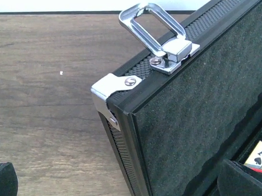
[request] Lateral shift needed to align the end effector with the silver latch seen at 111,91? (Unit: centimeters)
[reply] 0.3 to the left
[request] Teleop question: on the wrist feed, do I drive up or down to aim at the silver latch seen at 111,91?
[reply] up
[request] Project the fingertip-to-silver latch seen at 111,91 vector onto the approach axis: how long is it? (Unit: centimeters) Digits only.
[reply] 2.8
